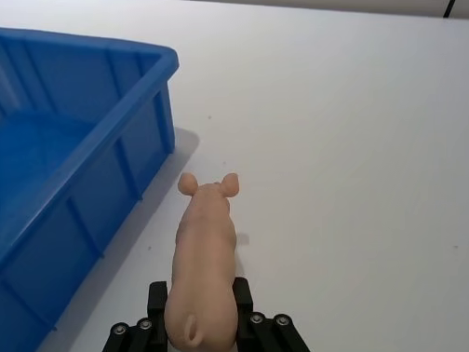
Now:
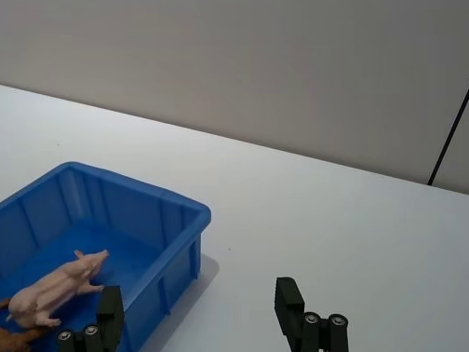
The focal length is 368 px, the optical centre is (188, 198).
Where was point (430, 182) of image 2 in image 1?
[447, 15]
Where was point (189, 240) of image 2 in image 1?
[150, 90]
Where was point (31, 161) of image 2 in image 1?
out of view
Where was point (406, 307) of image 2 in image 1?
[440, 152]
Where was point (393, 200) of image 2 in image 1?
[405, 39]
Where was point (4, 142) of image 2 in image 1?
out of view
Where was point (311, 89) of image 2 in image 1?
out of view
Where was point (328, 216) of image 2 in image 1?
[329, 66]
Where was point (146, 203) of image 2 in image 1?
[91, 64]
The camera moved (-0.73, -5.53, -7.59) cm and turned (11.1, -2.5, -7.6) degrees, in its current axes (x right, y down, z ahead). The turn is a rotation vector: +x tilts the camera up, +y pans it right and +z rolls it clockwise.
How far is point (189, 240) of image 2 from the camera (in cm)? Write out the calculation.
In image 1: (150, 90)
Lens distortion: small
Corrected for the turn = (150, 90) rotated by (-11.1, 2.5, 7.6) degrees = (177, 161)
Disparity in y = 161 - 240 = -79 px
Pixels from centre = 161 - 198 = -37 px
Depth = (focal length * move down - pixels from centre * move ahead) / disparity = (368 * (-5.53) - (-37) * (-7.59)) / (-79) = (-2035.04 - 280.83) / (-79) = -2315.87 / (-79) = 29.3 cm
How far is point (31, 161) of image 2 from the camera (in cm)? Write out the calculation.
In image 1: out of view, so can't triangulate
Estimated depth: about 53.3 cm
